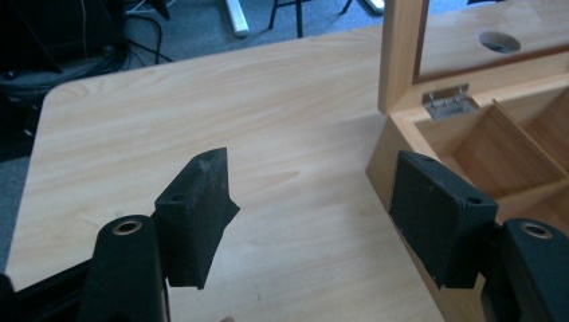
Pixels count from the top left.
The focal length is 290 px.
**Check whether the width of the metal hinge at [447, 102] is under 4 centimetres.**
Yes

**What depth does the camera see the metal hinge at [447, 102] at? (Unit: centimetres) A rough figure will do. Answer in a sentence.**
In this image, the depth of the metal hinge at [447, 102] is roughly 21 centimetres.

